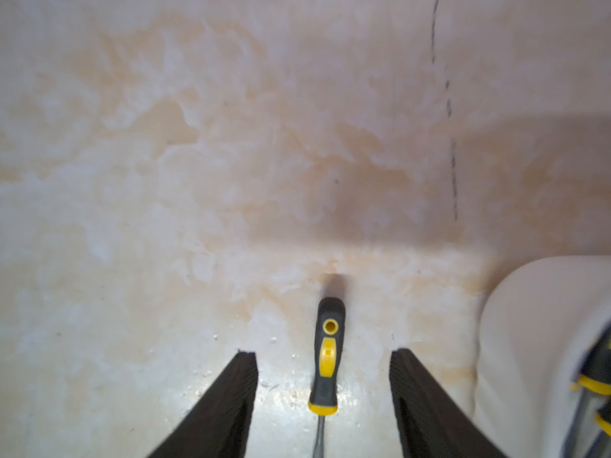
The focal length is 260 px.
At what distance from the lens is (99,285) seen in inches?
6.36

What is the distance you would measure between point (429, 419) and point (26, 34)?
0.266m

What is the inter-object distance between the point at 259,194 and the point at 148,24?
0.112m

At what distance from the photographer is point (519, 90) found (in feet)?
0.447

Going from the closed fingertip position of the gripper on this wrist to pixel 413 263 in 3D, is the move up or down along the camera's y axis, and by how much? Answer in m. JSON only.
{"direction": "up", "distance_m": 0.031}

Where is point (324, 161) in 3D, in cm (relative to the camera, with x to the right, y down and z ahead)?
(1.1, -3.6, 14.7)

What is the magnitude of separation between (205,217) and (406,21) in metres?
0.154

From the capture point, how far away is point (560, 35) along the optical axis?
133mm

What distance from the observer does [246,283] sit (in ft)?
0.505

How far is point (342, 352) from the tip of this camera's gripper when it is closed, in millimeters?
61

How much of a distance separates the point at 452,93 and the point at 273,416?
0.203 metres

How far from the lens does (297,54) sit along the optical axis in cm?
14.6

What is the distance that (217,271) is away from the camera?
0.509 ft

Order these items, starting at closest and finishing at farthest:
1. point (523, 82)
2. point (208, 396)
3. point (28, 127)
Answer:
1. point (208, 396)
2. point (523, 82)
3. point (28, 127)

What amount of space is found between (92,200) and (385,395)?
8.08 inches

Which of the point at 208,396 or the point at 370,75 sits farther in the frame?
the point at 370,75

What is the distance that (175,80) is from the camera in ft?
0.498

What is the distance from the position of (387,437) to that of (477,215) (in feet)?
0.434

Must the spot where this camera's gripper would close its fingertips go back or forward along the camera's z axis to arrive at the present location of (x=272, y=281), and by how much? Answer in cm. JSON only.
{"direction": "forward", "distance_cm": 5.7}

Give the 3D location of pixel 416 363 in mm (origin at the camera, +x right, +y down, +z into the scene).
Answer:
(38, 43, 87)

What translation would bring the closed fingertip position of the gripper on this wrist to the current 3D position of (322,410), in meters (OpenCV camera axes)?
(0.005, 0.042, 0.044)

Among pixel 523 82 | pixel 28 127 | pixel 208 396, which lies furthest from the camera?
pixel 28 127

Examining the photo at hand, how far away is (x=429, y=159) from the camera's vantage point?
14.2 cm

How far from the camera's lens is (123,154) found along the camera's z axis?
0.156 meters

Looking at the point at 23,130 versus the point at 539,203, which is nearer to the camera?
the point at 539,203

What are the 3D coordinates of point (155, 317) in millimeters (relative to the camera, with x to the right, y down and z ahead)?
(-90, 50, 159)

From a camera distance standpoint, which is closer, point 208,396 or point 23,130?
point 208,396
